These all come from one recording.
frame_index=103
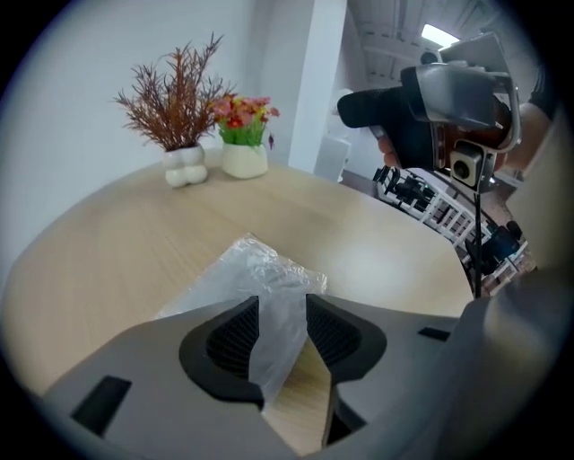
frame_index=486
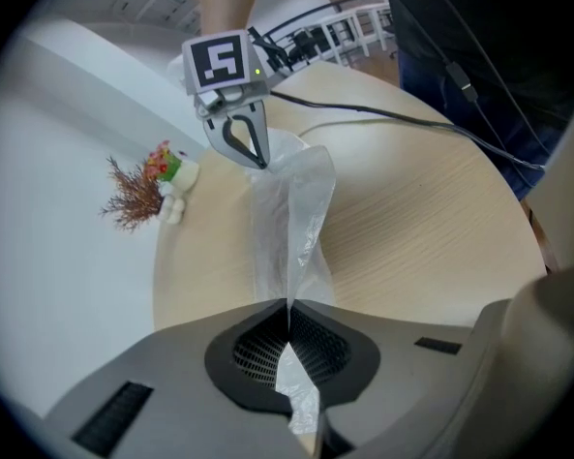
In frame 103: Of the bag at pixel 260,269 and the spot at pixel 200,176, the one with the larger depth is the spot at pixel 200,176.
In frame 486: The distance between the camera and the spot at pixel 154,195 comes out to 37.0 cm.
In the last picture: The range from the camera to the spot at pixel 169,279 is 42.0 cm.
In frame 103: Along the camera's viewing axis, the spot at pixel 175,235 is 15.6 cm out.
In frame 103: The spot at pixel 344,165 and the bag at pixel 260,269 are 146.2 cm apart.
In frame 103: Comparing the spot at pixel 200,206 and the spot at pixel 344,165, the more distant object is the spot at pixel 344,165.
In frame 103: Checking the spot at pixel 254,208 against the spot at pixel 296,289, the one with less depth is the spot at pixel 296,289.
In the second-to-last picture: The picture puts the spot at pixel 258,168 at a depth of 32.0 cm.
